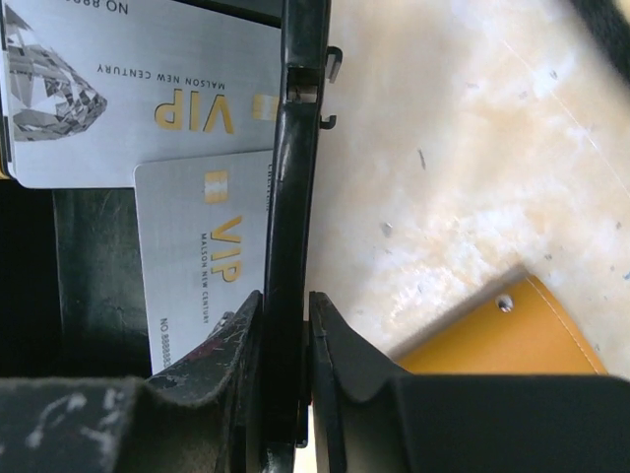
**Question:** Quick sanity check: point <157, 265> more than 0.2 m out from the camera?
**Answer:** No.

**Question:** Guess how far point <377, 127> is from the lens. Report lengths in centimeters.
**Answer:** Approximately 16.9 cm.

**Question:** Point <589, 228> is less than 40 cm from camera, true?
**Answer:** Yes.

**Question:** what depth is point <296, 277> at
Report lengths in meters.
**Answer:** About 0.104 m.

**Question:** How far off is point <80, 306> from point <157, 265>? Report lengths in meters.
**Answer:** Close to 0.070 m.

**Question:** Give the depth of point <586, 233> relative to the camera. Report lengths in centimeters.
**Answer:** Somewhere near 17.5 cm.

